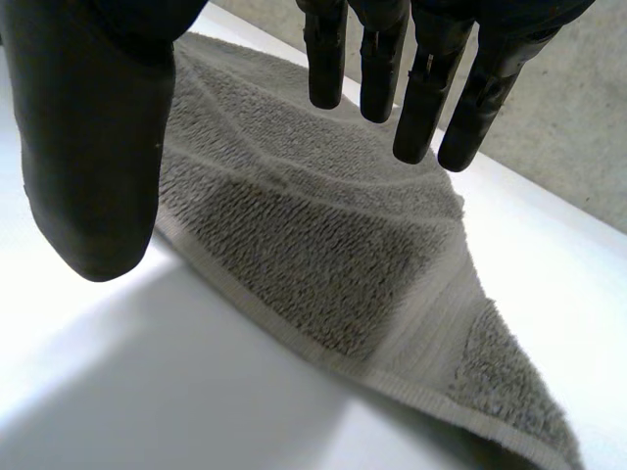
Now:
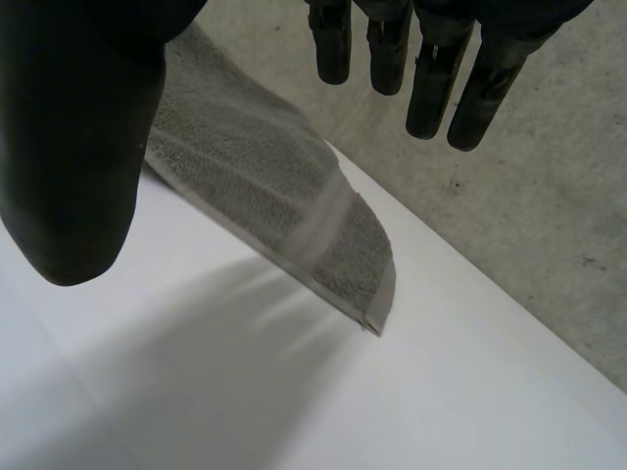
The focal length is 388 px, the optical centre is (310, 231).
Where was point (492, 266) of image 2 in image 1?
[546, 177]
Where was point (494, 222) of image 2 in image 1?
[543, 134]
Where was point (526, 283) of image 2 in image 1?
[582, 186]
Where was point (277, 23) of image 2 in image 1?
out of view
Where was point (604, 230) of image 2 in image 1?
out of view
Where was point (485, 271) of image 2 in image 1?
[539, 183]
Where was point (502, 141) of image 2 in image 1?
[543, 51]
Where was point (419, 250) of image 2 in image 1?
[479, 172]
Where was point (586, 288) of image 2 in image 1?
out of view
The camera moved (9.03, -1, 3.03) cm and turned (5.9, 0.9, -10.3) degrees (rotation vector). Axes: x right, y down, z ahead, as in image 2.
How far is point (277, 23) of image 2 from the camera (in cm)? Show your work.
Same point in image 1: out of view, so can't triangulate
Depth by eye: about 68.8 cm
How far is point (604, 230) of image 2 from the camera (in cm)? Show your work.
Same point in image 1: out of view, so can't triangulate
Depth by eye: about 50.5 cm
